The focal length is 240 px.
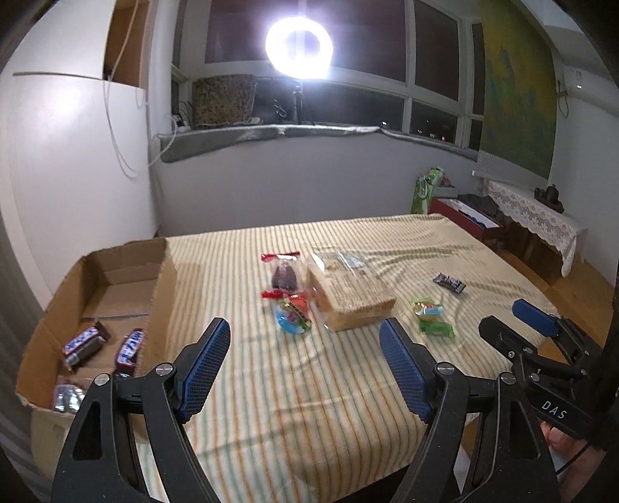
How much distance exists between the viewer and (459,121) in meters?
1.60

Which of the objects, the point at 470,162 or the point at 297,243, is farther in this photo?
the point at 470,162

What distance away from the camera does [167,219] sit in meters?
0.77

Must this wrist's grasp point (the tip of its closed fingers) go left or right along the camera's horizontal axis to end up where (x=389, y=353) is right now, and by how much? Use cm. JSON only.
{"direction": "right", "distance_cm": 3.9}

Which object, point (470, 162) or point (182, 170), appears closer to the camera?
point (182, 170)

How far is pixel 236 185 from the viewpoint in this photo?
0.79 metres

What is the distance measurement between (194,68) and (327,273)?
1.51 metres

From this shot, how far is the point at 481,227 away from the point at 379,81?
1334mm

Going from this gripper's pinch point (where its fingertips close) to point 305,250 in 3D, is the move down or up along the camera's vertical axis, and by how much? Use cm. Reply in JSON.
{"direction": "up", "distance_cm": 4.7}

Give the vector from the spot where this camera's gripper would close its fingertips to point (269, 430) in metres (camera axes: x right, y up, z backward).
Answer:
(-0.028, -0.102, -0.020)

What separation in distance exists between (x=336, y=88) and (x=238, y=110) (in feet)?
2.23

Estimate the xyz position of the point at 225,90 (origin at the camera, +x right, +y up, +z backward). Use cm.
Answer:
(-46.6, 98.3, -109.2)

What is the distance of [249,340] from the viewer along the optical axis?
0.23m

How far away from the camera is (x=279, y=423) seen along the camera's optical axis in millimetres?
157

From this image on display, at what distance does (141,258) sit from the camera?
28.5 centimetres

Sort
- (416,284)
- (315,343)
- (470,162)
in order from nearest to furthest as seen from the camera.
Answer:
(315,343) → (416,284) → (470,162)

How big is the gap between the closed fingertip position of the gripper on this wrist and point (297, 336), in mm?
120

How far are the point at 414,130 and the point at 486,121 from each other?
33.29 inches

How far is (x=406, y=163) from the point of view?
90.7 cm

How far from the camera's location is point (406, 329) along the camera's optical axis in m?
0.25

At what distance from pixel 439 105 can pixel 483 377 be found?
2.14m

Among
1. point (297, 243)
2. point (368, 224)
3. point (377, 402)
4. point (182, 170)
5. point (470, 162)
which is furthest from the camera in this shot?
point (470, 162)

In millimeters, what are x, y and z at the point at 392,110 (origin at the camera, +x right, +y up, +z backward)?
(664, 1119, -1470)

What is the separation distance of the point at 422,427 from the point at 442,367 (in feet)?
0.47

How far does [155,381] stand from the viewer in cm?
6.2

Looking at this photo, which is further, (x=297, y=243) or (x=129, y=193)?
(x=129, y=193)

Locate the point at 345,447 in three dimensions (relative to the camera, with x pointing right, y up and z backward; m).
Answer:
(0.031, -0.147, -0.139)
